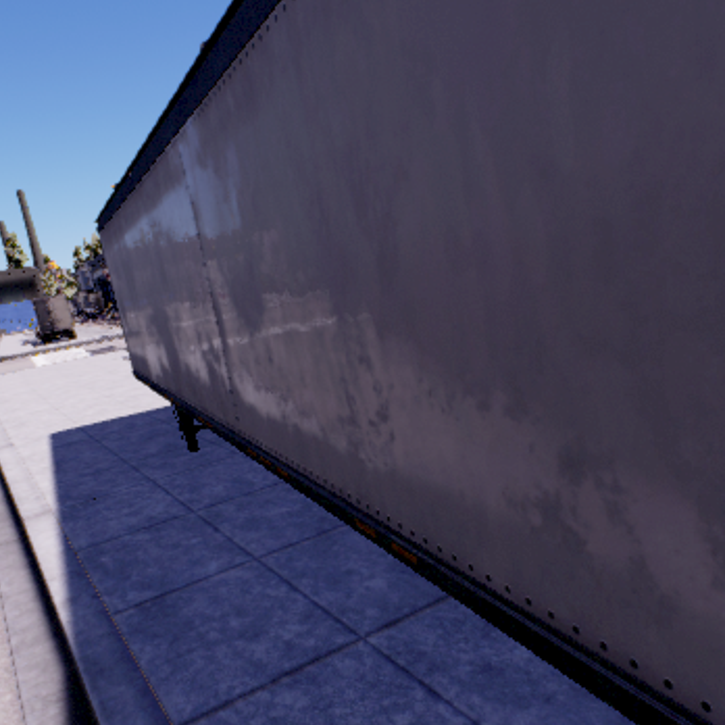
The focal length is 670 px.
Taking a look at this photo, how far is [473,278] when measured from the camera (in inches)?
88.8

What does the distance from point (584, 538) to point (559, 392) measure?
0.46 m

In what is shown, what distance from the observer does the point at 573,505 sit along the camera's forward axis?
6.60 ft

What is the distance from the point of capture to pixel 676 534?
1.68 m

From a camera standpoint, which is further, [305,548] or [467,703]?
[305,548]

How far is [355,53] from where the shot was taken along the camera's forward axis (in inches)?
105

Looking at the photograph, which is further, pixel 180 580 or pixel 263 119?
pixel 180 580

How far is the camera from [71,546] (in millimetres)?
6639

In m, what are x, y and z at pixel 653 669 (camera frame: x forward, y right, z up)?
(1.83, 0.84, -0.89)

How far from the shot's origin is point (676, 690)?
1.77m

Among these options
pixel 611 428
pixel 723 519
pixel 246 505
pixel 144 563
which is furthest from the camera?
pixel 246 505

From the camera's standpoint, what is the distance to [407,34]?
2335 mm

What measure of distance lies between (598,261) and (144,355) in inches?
380

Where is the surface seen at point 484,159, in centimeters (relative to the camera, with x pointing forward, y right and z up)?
(209, 37, 60)

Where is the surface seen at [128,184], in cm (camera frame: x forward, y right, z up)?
(802, -273, 203)

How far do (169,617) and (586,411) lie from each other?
158 inches

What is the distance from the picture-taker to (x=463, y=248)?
7.47ft

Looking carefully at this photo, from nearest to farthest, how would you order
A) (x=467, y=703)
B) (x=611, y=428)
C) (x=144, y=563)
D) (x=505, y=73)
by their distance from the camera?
(x=611, y=428), (x=505, y=73), (x=467, y=703), (x=144, y=563)

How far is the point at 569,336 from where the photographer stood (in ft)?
6.22

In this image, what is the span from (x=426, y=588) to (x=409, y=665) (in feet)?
3.00

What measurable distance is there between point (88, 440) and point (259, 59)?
32.6ft

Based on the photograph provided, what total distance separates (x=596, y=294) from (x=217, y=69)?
125 inches

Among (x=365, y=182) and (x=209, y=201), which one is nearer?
(x=365, y=182)
